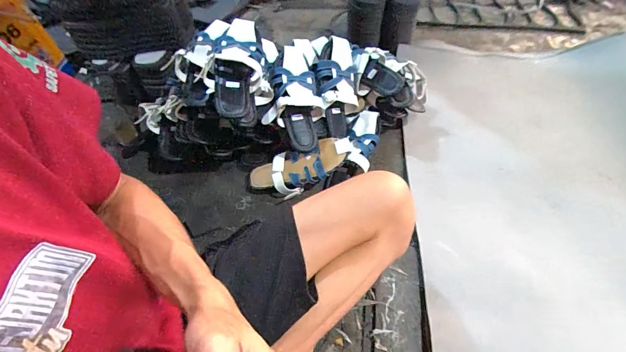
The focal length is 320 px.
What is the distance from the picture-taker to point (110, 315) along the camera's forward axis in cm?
30.9

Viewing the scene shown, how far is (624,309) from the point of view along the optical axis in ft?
1.964

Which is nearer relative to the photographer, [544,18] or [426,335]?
[426,335]

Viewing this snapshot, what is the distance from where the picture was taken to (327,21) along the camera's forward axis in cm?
109.0

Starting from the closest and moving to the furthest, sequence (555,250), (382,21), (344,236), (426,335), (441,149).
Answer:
(344,236), (426,335), (555,250), (441,149), (382,21)

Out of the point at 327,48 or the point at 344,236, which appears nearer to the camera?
the point at 344,236

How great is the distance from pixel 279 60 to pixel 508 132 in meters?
0.627

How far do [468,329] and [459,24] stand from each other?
91.8 cm

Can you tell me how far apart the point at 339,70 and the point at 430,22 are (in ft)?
1.801

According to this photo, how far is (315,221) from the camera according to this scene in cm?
46.7

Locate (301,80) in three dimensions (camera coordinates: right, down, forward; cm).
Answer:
(-2.5, -20.5, 68.2)

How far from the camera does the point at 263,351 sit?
0.236 meters

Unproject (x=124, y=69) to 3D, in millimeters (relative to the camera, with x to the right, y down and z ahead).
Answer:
(-472, -265, 795)

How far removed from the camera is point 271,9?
46.26 inches

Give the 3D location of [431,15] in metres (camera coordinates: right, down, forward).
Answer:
(0.404, -0.547, 1.084)

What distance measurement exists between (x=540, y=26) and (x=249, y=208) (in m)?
1.079

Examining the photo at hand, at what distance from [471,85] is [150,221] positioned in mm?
898

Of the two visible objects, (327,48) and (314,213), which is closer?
(314,213)

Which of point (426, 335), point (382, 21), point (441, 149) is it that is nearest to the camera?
point (426, 335)

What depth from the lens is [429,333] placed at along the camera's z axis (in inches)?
21.77

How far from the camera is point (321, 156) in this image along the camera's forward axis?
689 millimetres

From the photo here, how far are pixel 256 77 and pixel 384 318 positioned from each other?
0.500m

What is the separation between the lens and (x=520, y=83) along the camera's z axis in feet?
2.971
